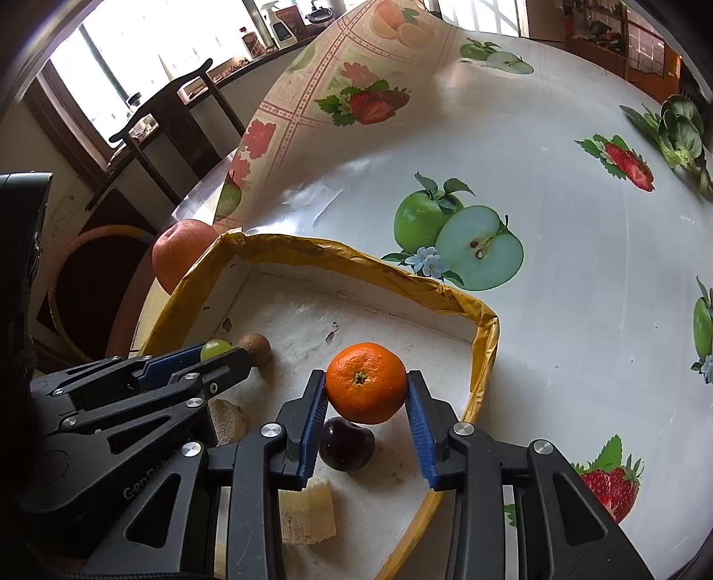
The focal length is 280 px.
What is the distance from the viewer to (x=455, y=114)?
18.9 cm

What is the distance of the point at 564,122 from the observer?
0.502ft

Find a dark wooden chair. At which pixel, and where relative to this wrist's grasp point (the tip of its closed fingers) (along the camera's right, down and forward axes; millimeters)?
(178, 117), offset (-652, -705, 493)

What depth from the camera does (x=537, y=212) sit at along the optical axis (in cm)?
15.0

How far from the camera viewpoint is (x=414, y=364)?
0.14 m

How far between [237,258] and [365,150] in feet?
0.46

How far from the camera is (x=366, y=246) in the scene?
0.612ft

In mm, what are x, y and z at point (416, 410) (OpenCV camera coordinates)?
(18, 36, 91)

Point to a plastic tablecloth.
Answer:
[558, 186]

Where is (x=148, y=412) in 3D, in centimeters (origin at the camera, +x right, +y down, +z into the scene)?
(-8.0, 3.9, 7.3)

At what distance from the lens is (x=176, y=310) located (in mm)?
156

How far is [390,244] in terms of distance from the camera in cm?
18.1

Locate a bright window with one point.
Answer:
(133,58)

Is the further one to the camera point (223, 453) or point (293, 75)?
point (293, 75)

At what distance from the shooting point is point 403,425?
0.429 ft

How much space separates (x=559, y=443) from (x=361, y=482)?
0.11 metres

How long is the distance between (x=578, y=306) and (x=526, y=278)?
1.51 inches

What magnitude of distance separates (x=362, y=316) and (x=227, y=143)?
3.505 feet

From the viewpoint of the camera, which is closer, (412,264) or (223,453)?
(223,453)

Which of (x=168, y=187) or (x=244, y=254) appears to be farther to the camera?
(x=168, y=187)
